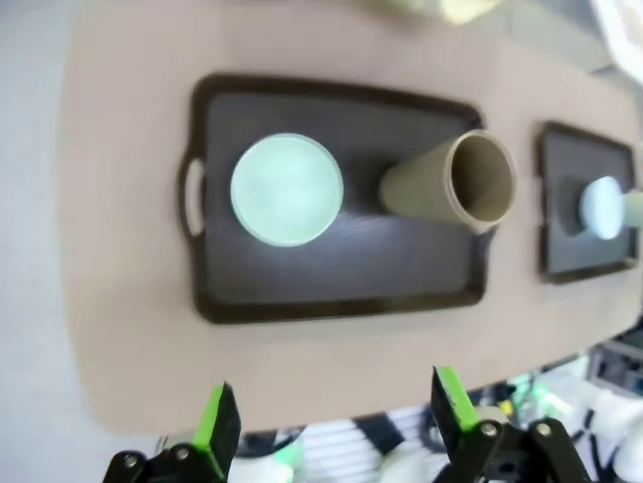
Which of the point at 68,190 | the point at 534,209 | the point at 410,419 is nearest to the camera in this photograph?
the point at 68,190

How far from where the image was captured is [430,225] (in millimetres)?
491

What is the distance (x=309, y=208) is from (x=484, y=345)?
38.9cm

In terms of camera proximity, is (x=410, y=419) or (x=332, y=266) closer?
(x=332, y=266)

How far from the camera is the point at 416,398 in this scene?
0.52 metres

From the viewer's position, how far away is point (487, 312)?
0.55 meters

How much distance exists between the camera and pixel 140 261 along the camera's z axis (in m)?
0.38

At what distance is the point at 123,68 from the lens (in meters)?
0.35

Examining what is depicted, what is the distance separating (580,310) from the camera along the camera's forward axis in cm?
62.5

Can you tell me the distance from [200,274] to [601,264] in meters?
0.77

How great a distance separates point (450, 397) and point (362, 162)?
0.38 metres

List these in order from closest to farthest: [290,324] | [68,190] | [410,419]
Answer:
[68,190], [290,324], [410,419]

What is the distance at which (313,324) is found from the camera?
17.78 inches

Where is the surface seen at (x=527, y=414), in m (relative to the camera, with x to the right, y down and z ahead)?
(0.549, 0.425, 0.764)

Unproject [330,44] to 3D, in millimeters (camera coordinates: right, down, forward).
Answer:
(19, -270, 431)

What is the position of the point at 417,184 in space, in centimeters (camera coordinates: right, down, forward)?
(10.1, -6.4, 34.8)

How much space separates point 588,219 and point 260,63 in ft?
1.98

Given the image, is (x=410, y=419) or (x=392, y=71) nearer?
(x=392, y=71)

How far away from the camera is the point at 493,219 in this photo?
1.053 feet

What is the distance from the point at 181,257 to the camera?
0.39 m

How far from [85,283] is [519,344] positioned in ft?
2.29

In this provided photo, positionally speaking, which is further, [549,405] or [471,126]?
[549,405]

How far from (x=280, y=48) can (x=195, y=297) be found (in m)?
0.32
